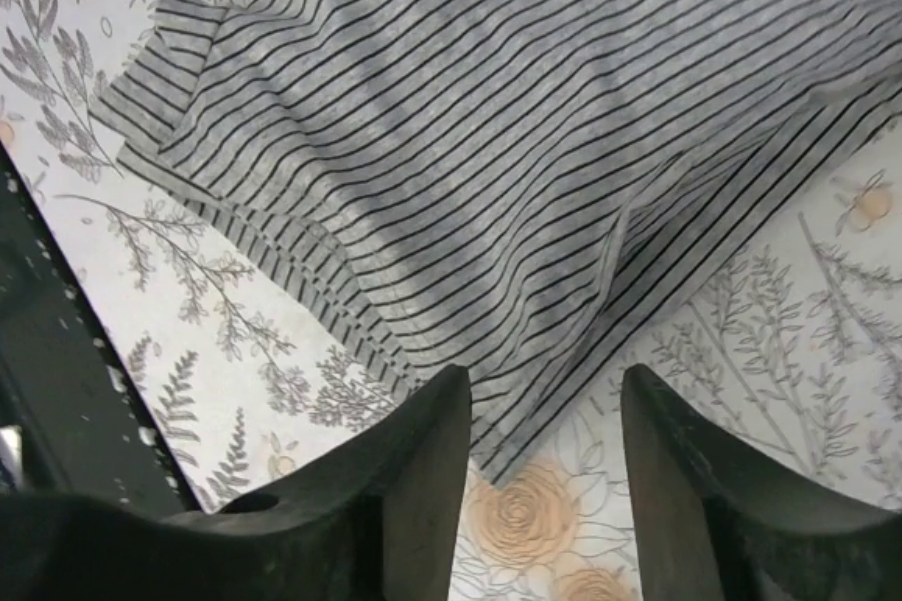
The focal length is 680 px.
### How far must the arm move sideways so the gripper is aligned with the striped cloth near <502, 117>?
1.6 cm to the left.

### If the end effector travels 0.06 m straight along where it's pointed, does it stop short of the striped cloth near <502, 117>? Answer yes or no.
Yes.

